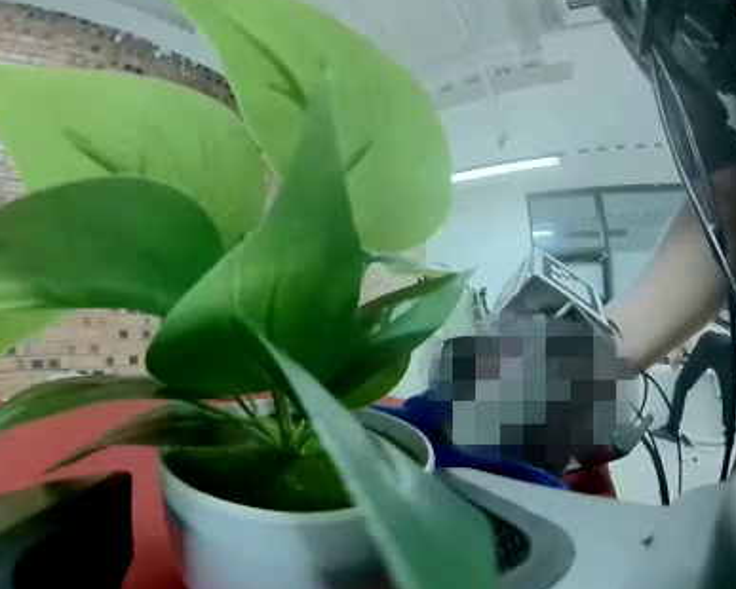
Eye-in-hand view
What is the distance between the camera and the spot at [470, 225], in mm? 4431 mm.
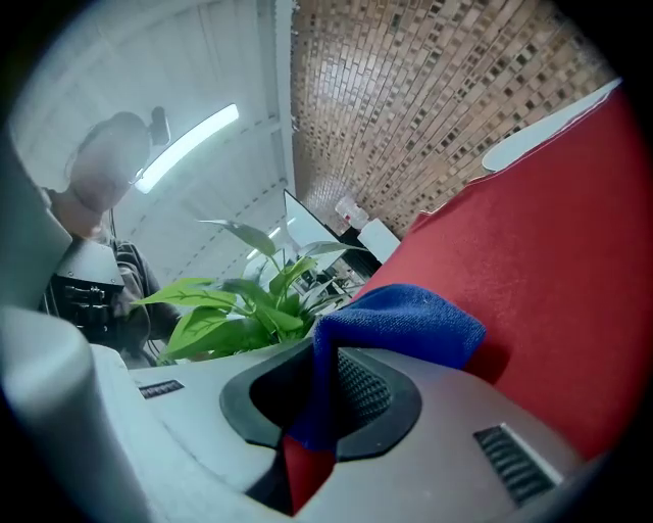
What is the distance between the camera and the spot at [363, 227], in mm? 2006 mm.
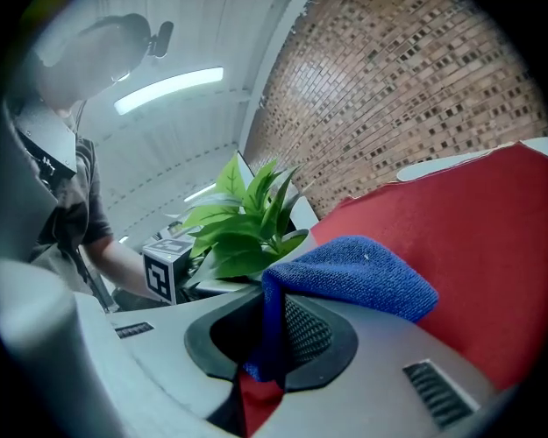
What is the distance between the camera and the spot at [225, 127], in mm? 2626 mm.
